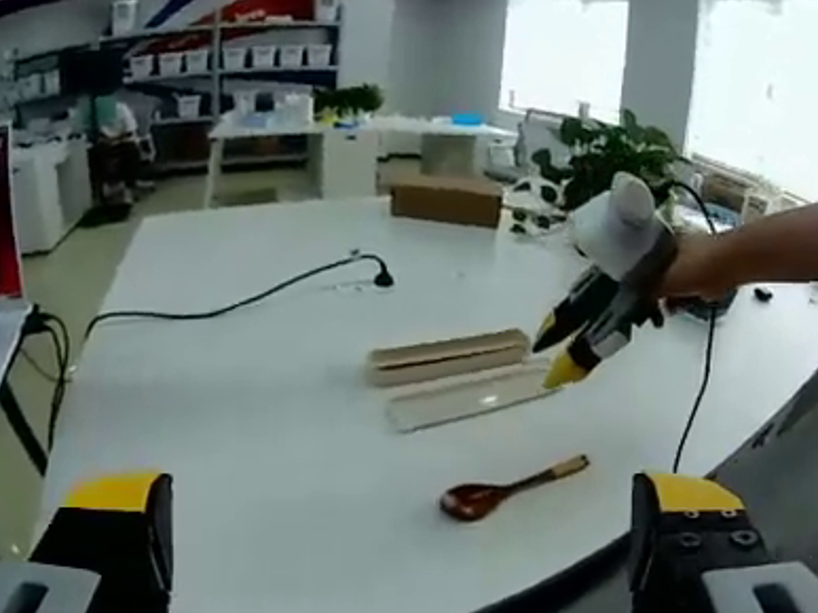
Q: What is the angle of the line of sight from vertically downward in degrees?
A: 61
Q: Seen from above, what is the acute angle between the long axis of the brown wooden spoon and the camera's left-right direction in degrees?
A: 16
